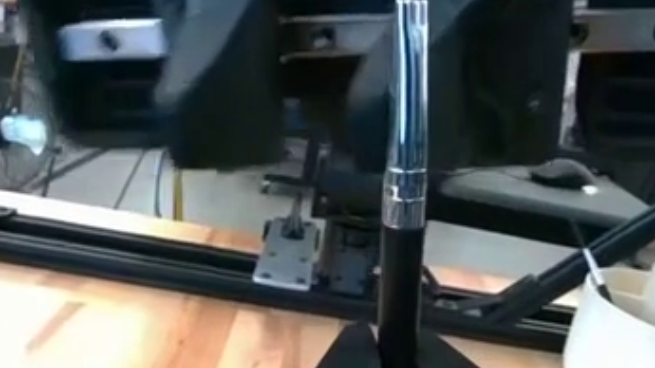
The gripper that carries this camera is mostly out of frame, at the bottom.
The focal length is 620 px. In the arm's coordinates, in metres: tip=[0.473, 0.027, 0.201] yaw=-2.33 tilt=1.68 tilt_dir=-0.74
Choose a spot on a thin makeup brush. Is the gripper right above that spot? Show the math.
Thin makeup brush: at (403, 198)
Where the gripper would land: (400, 355)
Offset right in the picture ≈ -0.007 m
Offset up in the picture ≈ -0.016 m (measured in the arm's xy plane; from this camera angle, the point appears above the landing spot)
Picture right, in the arm's axes = (cos(yaw), sin(yaw)) = (cos(-2.33), sin(-2.33)) = (-0.688, -0.725)
Picture up, in the arm's axes = (-sin(yaw), cos(yaw)) = (0.725, -0.688)
Move = offset right × picture right + offset up × picture up = -0.007 × (-0.688, -0.725) + (-0.016) × (0.725, -0.688) = (-0.007, 0.016) m
Goal = tip + move = (0.473, 0.027) + (-0.007, 0.016) = (0.466, 0.043) m
Distance to move = √((-0.007)² + 0.016²) = 0.017 m
Lined up (within 0.02 m)? 0.017 < 0.02, so yes
